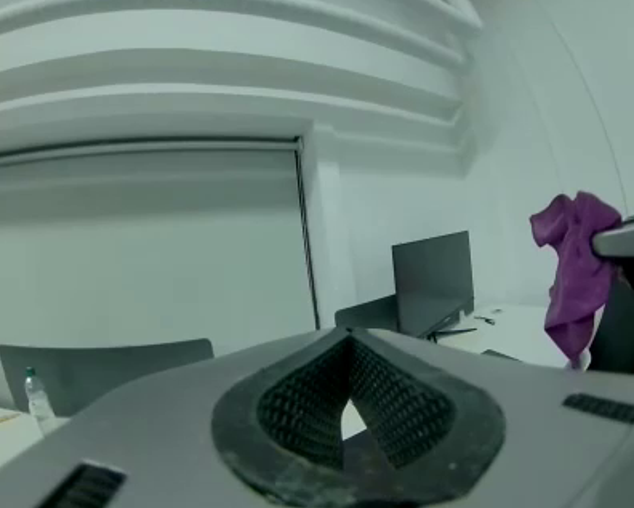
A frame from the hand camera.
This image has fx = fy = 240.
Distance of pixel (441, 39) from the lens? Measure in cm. 111.3 cm
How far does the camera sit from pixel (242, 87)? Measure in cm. 85.7 cm
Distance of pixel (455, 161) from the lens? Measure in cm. 128.6 cm
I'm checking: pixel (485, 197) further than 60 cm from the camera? yes
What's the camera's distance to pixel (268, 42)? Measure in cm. 76.6 cm
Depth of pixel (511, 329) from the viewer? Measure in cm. 85.6 cm
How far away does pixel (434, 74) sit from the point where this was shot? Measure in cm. 110.2 cm
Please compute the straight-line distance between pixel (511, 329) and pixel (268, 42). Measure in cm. 161.7 cm
